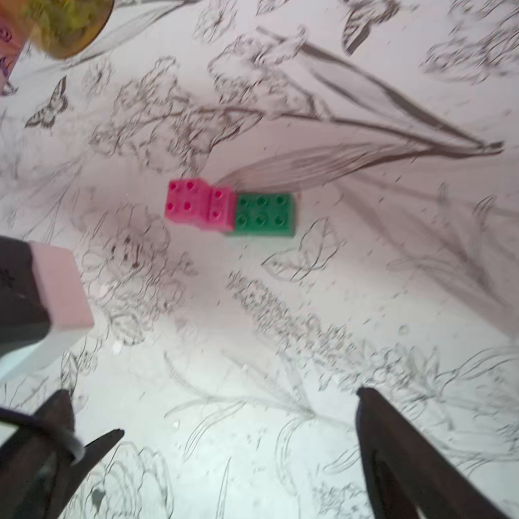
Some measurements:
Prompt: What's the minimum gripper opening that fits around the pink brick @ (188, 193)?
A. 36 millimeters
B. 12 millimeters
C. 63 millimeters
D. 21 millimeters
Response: A

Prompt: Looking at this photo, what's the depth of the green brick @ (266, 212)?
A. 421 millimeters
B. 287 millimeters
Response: B

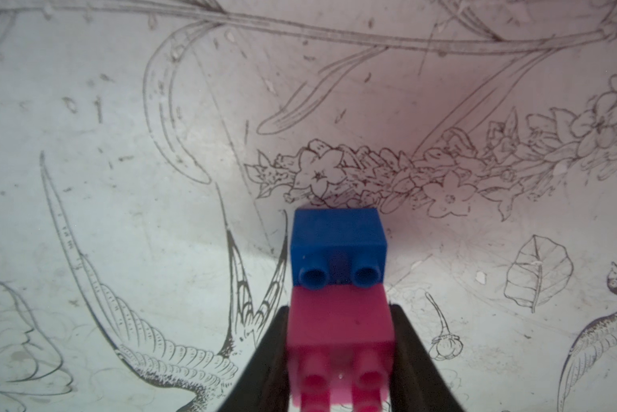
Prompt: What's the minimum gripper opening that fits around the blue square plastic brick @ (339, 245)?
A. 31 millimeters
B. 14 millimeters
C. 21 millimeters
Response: A

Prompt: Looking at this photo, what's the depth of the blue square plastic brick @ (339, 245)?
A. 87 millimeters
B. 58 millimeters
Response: A

